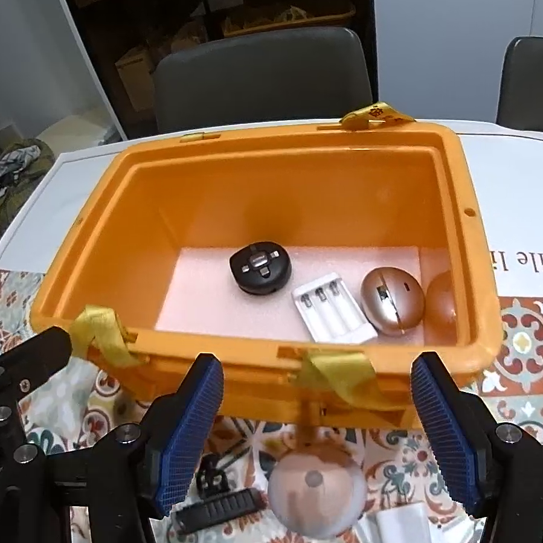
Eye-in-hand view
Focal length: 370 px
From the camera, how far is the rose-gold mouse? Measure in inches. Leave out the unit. 11.7
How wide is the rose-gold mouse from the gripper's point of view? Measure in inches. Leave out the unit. 2.0
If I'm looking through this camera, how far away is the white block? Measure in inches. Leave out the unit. 8.2
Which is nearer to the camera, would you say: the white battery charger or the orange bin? orange bin
